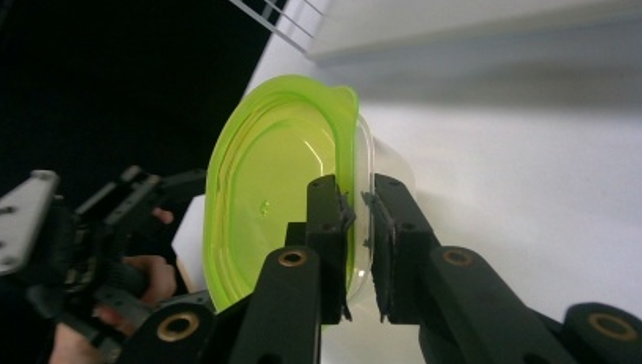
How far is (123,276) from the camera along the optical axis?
241 millimetres

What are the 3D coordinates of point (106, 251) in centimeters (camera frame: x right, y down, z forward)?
(-15.1, 4.9, 24.0)

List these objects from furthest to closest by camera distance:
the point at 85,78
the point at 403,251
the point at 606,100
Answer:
the point at 85,78 → the point at 606,100 → the point at 403,251

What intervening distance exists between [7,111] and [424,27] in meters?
1.10

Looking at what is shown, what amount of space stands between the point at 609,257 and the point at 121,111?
1172 millimetres

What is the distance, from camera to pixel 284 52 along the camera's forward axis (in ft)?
1.29

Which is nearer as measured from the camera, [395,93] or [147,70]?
[395,93]

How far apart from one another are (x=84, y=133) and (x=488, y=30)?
3.665ft

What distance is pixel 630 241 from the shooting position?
4.53 inches

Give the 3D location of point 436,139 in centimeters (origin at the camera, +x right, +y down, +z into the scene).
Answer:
(6.5, -2.4, 19.1)

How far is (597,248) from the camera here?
4.76 inches

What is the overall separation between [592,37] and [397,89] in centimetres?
10.6

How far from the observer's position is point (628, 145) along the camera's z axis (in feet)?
0.41

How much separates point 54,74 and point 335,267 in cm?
115.5

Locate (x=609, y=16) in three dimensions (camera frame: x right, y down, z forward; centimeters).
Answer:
(11.9, -6.8, 13.9)

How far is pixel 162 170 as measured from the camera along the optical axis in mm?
1114

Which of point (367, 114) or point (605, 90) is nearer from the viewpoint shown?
point (605, 90)

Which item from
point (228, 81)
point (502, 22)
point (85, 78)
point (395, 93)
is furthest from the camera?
point (228, 81)

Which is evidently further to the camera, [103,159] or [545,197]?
[103,159]

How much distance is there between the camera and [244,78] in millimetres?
1164

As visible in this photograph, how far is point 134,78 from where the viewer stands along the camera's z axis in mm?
1024

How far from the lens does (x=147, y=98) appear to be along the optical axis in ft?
3.45

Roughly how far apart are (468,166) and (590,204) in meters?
0.05
